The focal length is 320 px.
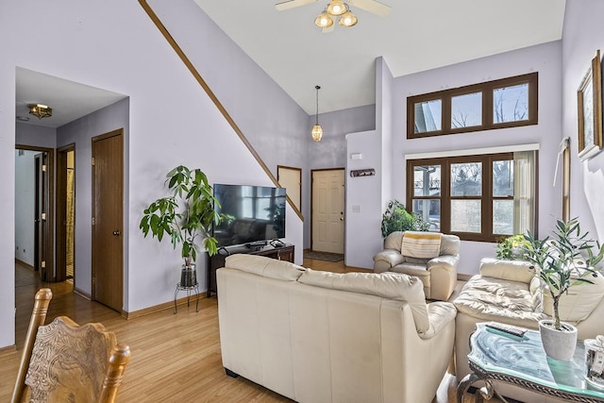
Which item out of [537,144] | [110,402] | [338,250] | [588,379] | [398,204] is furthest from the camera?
[338,250]

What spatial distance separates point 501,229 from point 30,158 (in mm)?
8068

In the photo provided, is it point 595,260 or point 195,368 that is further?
point 195,368

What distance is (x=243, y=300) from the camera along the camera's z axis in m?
2.12

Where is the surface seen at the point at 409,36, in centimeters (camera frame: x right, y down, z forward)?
(170, -262, 502)

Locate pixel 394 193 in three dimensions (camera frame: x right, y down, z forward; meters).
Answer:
(1.81, -0.15, 6.18)

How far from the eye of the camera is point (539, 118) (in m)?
4.86

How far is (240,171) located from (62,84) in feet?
7.38

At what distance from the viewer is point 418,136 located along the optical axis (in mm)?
5957

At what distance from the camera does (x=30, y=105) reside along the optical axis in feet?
11.8

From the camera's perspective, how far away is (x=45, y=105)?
11.8ft

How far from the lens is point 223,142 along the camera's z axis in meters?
4.41

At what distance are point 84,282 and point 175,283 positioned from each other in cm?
138

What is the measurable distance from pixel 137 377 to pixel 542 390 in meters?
2.46

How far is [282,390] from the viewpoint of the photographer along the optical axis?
6.51ft

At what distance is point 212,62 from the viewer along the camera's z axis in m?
5.71

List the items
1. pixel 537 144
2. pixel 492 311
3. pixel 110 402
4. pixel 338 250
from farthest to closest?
1. pixel 338 250
2. pixel 537 144
3. pixel 492 311
4. pixel 110 402

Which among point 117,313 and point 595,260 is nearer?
point 595,260

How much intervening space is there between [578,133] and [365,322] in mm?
3166

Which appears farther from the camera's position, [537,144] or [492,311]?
[537,144]

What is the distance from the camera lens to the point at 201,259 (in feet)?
13.8

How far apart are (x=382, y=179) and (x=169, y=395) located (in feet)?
15.4

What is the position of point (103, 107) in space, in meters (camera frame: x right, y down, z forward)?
(-2.38, -1.13, 3.79)
